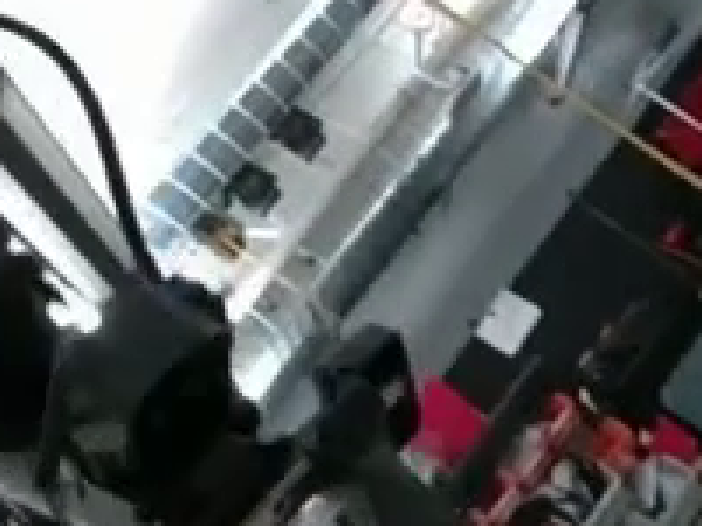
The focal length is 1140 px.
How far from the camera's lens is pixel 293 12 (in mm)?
4636

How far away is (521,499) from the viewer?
94.96 inches

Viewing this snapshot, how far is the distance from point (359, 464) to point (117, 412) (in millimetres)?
84

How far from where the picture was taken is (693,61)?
15.338ft

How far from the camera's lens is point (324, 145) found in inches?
185.95

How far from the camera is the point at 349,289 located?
474.5 cm

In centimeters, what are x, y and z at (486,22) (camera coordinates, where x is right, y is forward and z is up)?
(57.5, 481.4, 98.3)

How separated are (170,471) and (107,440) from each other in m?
0.023

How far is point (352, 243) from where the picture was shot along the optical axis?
15.465ft

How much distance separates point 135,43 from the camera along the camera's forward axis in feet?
13.243

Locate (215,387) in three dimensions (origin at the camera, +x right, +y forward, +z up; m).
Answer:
(-0.045, 0.418, -0.045)

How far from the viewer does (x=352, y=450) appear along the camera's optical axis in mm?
419

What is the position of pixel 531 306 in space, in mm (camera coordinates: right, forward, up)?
(736, 4594, -177)

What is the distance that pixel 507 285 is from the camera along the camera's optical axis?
468.3 cm

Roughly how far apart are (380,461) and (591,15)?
4.679 m
